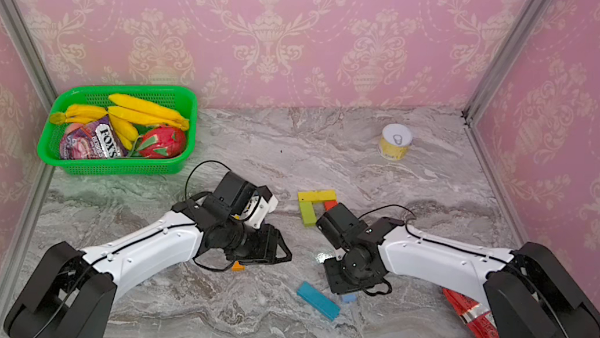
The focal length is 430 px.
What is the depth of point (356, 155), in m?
1.139
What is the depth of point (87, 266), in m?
0.488
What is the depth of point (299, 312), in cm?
87.8
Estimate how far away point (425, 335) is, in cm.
85.0
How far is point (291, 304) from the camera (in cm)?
88.8
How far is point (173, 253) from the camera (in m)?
0.586
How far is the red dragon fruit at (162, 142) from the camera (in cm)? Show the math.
Endpoints: (136, 142), (187, 142)
True size ≈ 12.7 cm
Size in the image = 187 − 136 = 51 px
Distance = focal length × true size / size in the image = 430 × 12.7 / 51 = 107.1 cm
